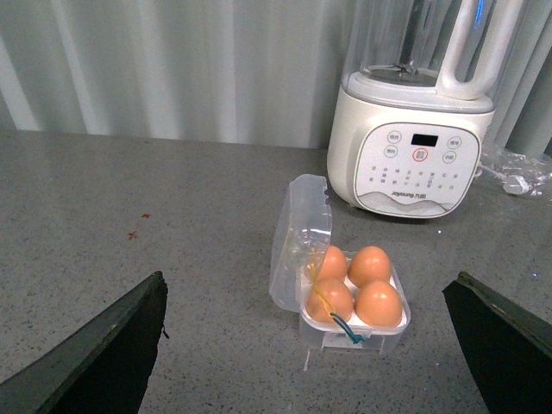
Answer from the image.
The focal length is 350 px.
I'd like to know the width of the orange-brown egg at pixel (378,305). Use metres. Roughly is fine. 0.04
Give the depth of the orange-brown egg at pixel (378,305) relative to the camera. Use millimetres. 288
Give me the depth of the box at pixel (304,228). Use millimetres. 237
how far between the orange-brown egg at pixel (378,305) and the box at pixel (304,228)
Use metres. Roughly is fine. 0.11
